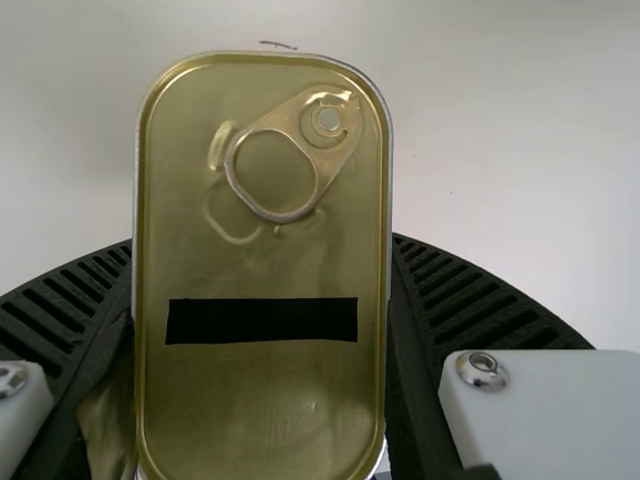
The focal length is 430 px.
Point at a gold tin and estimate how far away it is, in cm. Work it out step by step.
Location: (265, 153)
Edge pixels: (134, 266), (389, 266)
Size in the image = 389 - 134 = 255 px
Real size ≈ 5.5 cm
Depth = focal length * real size / size in the image = 430 * 5.5 / 255 = 9.3 cm
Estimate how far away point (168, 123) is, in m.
0.092
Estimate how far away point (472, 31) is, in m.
0.284
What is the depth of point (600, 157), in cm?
30.8
